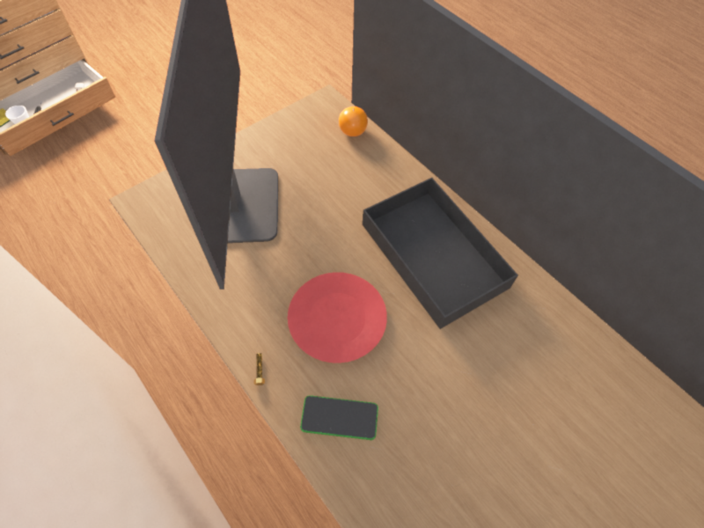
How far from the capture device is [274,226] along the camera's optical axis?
1.16 metres

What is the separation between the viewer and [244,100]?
8.475 ft

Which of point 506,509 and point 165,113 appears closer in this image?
point 165,113

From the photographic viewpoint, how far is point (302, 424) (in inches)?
36.73

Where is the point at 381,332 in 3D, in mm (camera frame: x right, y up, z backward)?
(61, -141, -1024)

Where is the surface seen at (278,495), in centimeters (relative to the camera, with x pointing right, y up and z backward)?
(-24.1, -76.1, -162.7)

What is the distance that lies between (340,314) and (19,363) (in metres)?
0.57

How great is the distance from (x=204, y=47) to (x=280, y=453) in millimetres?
1324

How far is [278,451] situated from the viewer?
5.568 feet

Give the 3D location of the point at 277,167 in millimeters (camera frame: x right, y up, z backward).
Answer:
(-190, 247, -1268)

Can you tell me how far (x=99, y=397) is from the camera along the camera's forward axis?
1.07m

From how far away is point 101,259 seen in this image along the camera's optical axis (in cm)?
207.4

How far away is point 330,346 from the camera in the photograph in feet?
3.33

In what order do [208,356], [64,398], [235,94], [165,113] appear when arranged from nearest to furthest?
[165,113], [64,398], [235,94], [208,356]

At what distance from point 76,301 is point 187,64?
156.9cm

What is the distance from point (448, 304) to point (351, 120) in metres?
0.54

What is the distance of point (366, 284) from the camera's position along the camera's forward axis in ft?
3.55

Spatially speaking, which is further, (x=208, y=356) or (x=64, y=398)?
(x=208, y=356)

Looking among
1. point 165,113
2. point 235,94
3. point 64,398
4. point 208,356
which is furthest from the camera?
point 208,356

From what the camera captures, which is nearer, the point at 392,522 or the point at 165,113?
the point at 165,113

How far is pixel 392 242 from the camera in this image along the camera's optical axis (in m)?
1.15

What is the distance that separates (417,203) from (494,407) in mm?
509

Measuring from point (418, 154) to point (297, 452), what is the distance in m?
0.90
